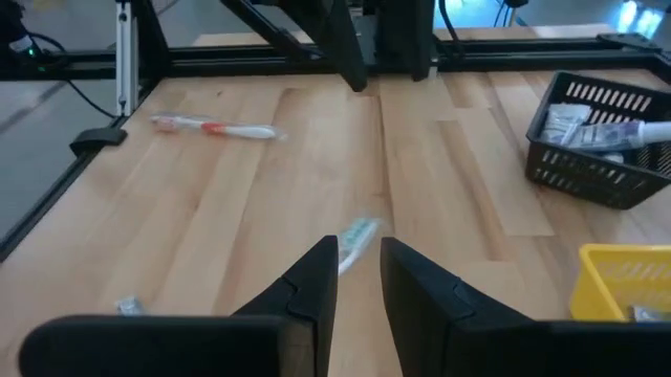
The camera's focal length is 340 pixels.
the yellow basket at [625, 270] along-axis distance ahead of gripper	3.4 inches
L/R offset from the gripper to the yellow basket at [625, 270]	6.9 inches to the right
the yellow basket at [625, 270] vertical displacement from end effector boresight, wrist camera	2.6 inches down
